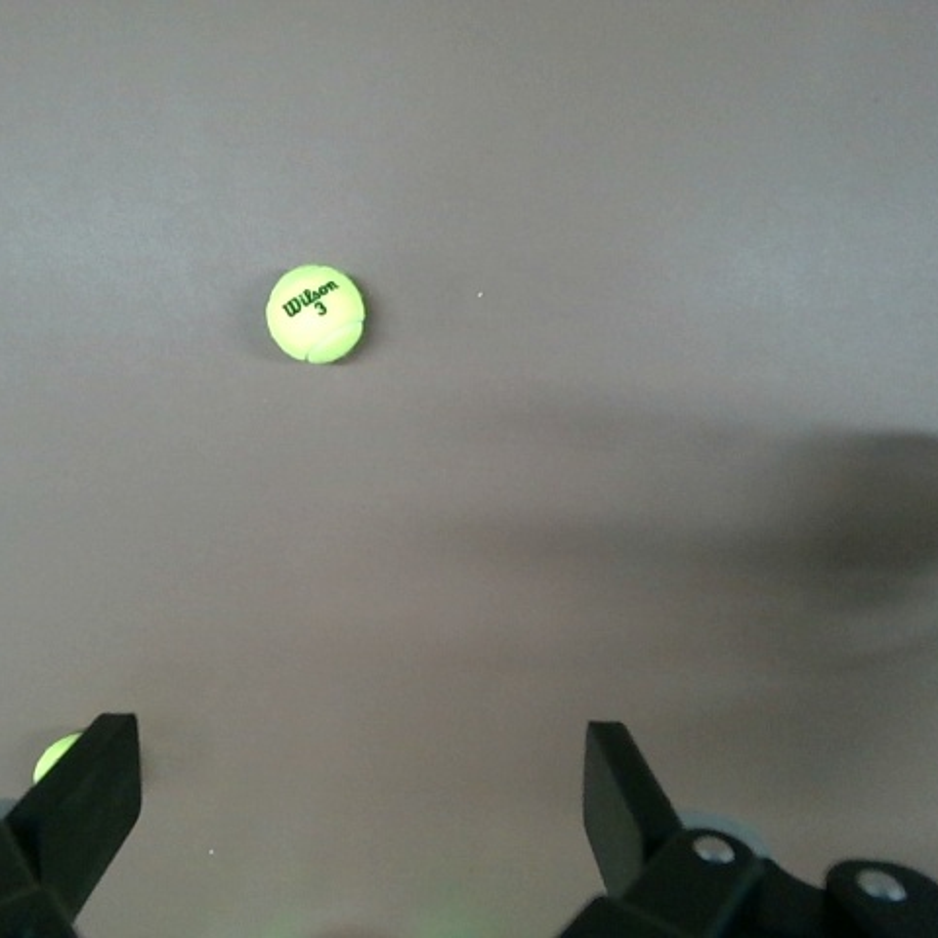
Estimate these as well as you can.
Question: Please say distance from gripper finger tip until the tennis balls. Use cm.
Answer: roughly 39.5 cm

